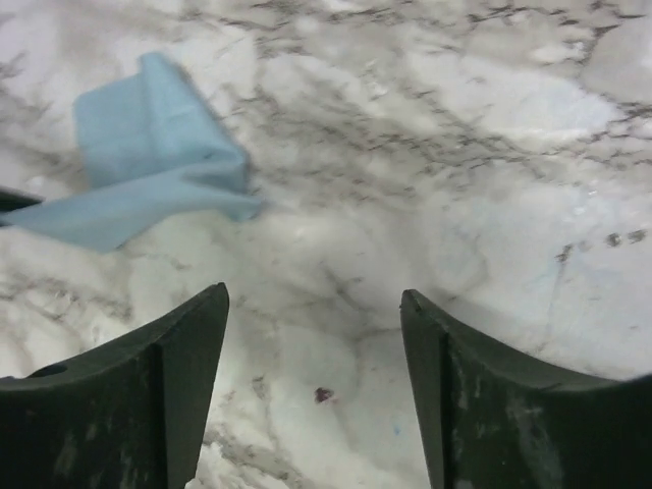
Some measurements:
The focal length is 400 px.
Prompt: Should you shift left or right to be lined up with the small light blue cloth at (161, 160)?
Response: The small light blue cloth at (161, 160)? left.

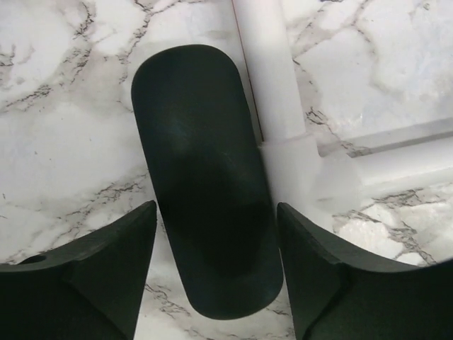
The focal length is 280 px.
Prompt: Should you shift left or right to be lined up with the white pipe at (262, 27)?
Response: The white pipe at (262, 27)? right.

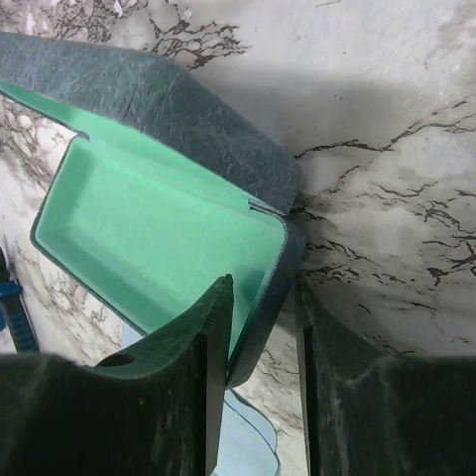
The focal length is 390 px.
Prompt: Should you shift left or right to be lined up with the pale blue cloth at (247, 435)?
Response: The pale blue cloth at (247, 435)? left.

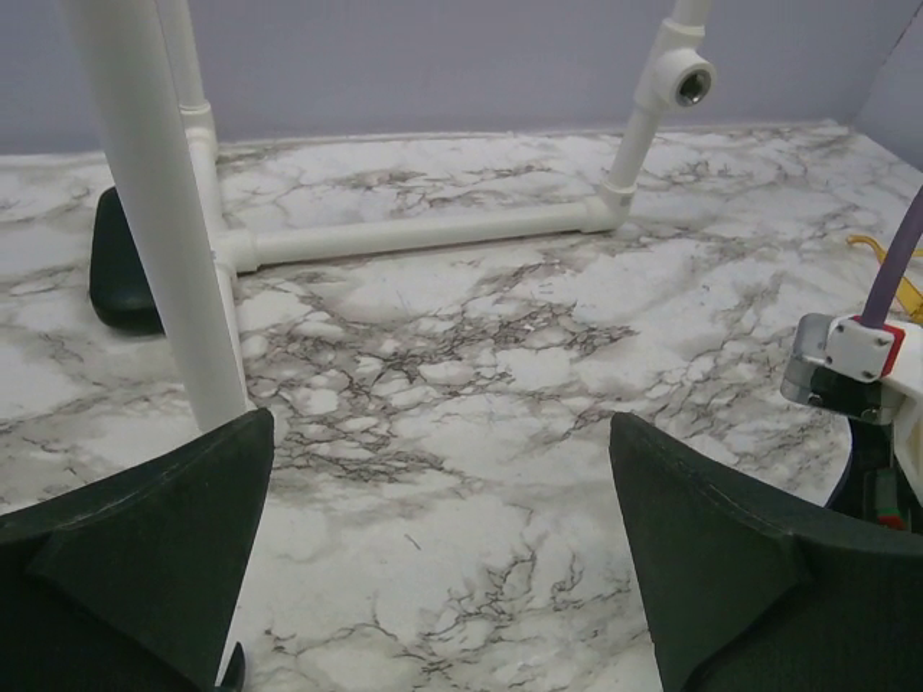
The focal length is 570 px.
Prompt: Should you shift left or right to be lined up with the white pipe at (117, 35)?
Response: The white pipe at (117, 35)? left.

